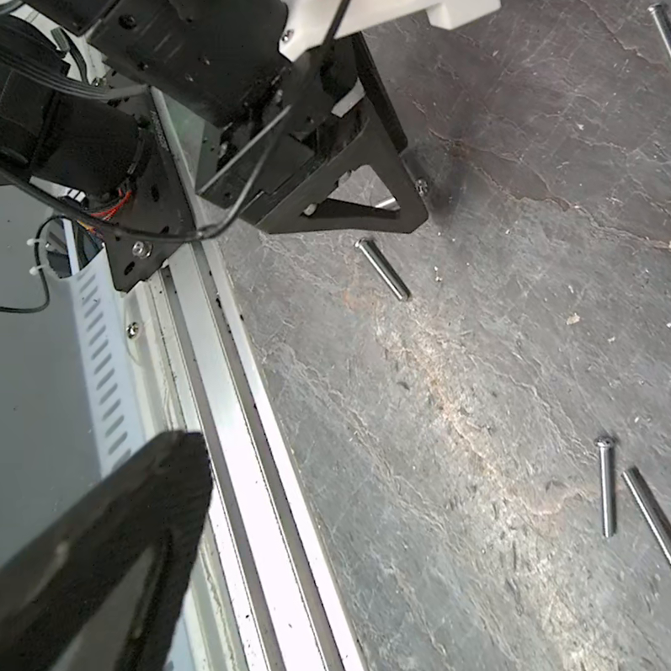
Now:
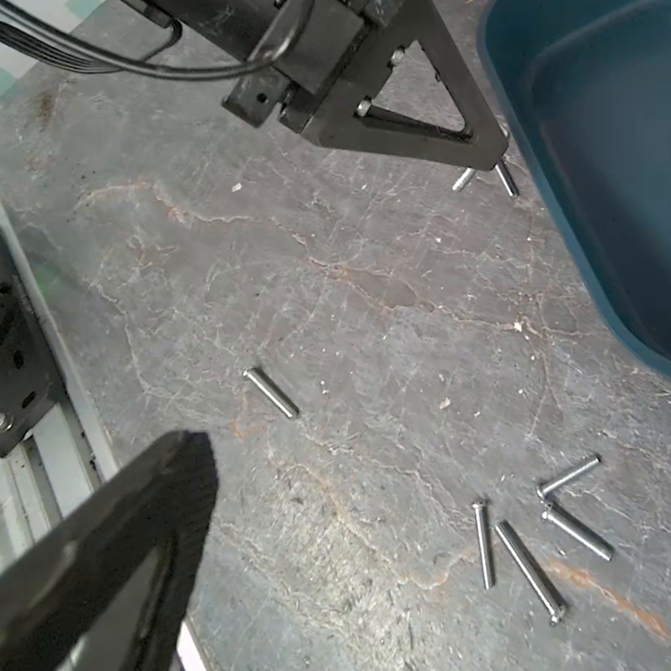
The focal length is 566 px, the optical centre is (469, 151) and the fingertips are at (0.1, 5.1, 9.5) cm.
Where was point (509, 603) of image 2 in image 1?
[631, 558]
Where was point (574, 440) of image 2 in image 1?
out of view
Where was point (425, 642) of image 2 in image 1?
[529, 567]
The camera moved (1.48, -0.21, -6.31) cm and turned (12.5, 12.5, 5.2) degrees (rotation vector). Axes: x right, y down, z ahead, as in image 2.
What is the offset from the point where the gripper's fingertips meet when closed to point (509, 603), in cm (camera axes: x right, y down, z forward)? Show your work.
In image 1: (631, 558)
Lens distortion: small
With the camera's turn undone = (631, 558) rotated by (-12.5, -12.5, -5.2) degrees = (570, 740)
Disparity in y = 740 - 603 = 137 px
Pixels from centre = 740 - 151 = 589 px
Depth = (focal length * move down - pixels from centre * move ahead) / disparity = (566 * (-0.21) - 589 * (-6.31)) / 137 = (-118.86 - (-3716.59)) / 137 = 3597.73 / 137 = 26.3 cm
Right of the camera ≈ 1.9 cm
Down from the camera ≈ 19.7 cm
Offset = (right, down, depth) - fingertips = (1.9, 19.7, 26.3) - (0.1, 5.1, 9.5) = (1.8, 14.6, 16.8) cm
Would the fingertips close on that exact spot? no
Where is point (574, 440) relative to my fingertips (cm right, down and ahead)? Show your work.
In image 1: out of view, so can't triangulate
Depth by eye ≈ 28.1 cm
Right of the camera ≈ 5.2 cm
Down from the camera ≈ 13.4 cm
Offset = (right, down, depth) - fingertips = (5.2, 13.4, 28.1) - (0.1, 5.1, 9.5) = (5.1, 8.3, 18.6) cm
Would the fingertips close on that exact spot? no
